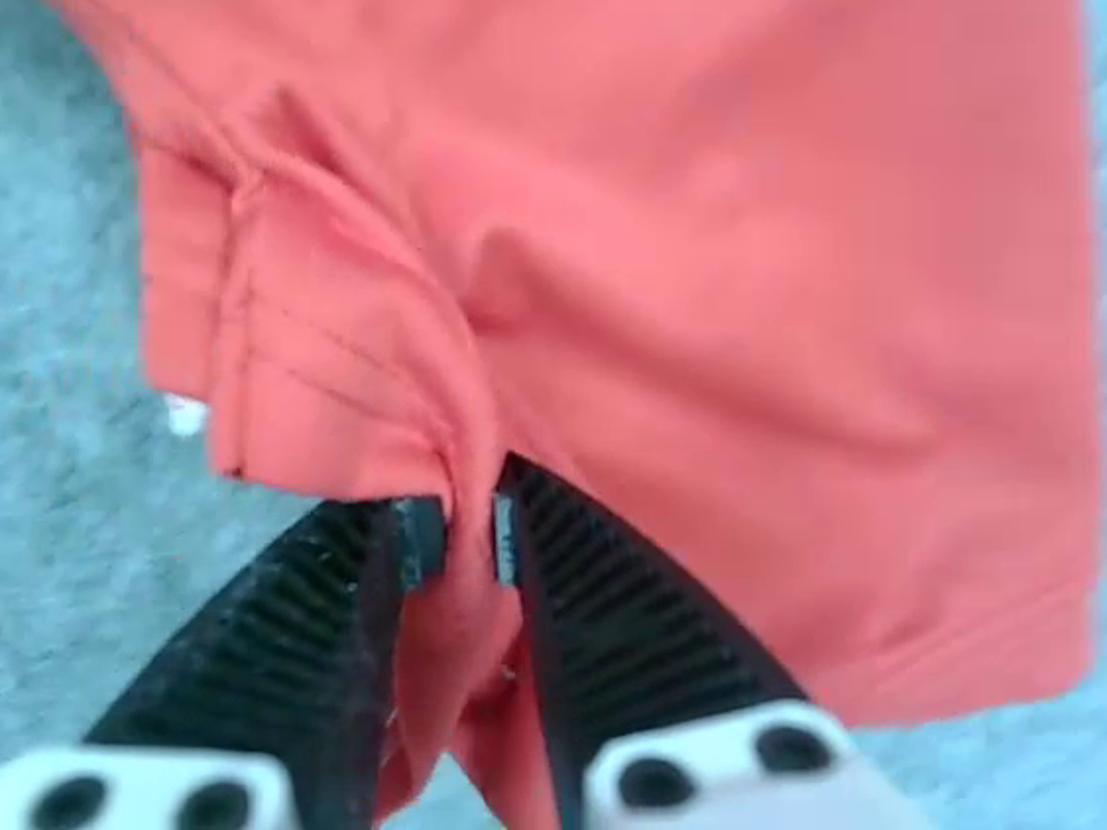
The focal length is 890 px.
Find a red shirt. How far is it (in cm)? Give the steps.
Location: (689, 221)
Endpoints: (146, 356), (1096, 356)
Size in pixels = 1096 - 146 = 950 px
True size ~ 17.0 cm
Distance = focal length * true size / size in pixels = 890 * 17.0 / 950 = 15.9 cm
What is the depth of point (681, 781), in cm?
7.5
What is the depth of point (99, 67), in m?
0.134
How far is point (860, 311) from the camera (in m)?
0.161
